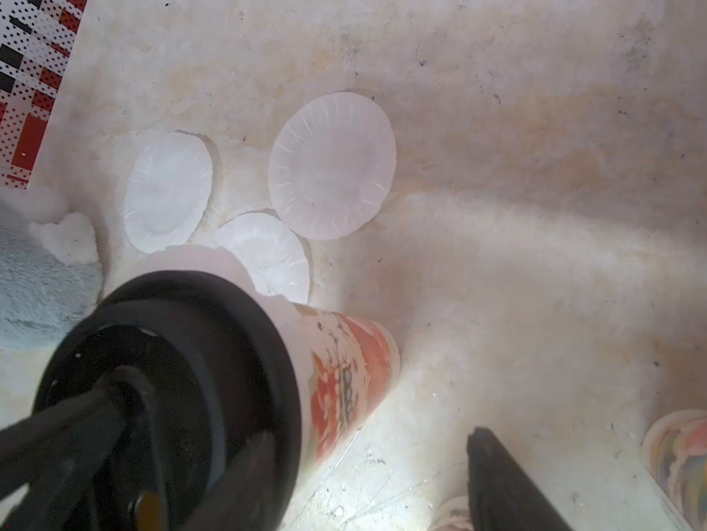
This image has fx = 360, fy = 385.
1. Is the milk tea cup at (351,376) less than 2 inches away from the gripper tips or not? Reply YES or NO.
NO.
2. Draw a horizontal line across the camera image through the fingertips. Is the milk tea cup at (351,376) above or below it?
Above.
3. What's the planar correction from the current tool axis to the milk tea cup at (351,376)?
Left 0.3 inches, then down 1.1 inches.
